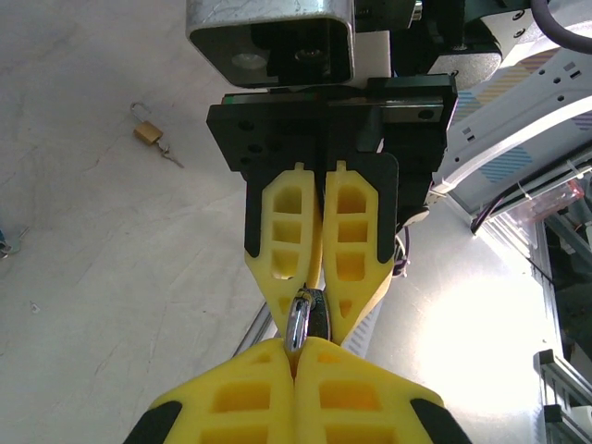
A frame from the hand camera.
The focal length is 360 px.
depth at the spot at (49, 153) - 35.5 cm
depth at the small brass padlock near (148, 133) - 42.0 cm
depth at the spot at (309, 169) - 13.7 cm
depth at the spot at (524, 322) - 72.6 cm
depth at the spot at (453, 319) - 59.6 cm
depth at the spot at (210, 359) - 35.0 cm
